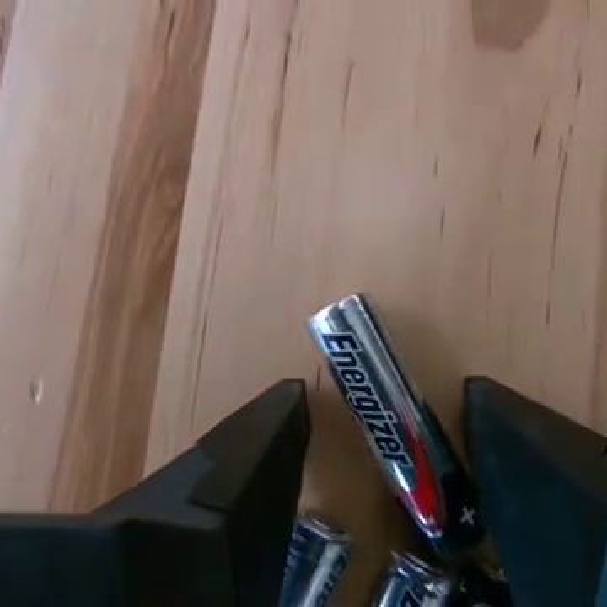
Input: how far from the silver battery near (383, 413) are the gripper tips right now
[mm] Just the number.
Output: 15
